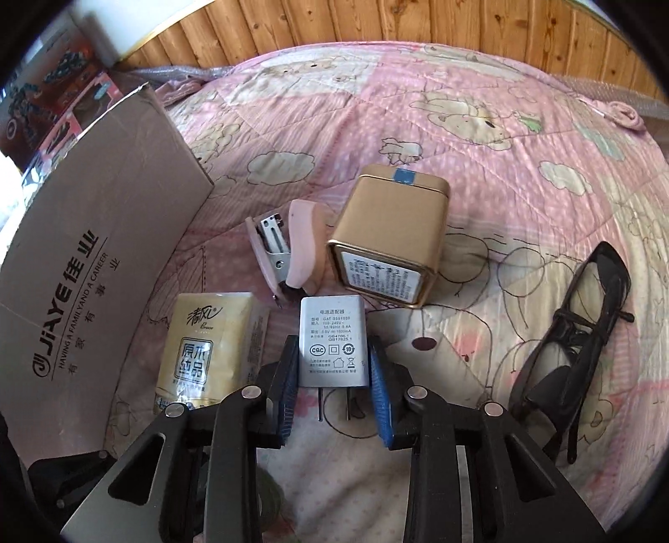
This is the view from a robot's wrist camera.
Measured in 3D, the distance from the box located at (x=384, y=246) to the pink quilt located at (x=533, y=189) is 16 centimeters.
For the charger located at (x=333, y=328) versus the pink quilt located at (x=533, y=189), closer to the camera is the charger.
In camera coordinates, the box located at (x=384, y=246) has a depth of 10 centimeters.
Side to side, the width of the box located at (x=384, y=246) is about 4 centimeters.
